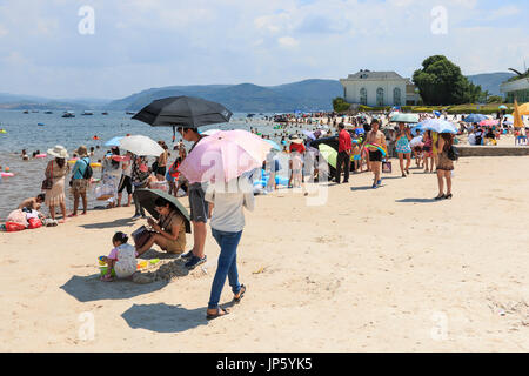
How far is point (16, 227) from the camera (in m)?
9.22
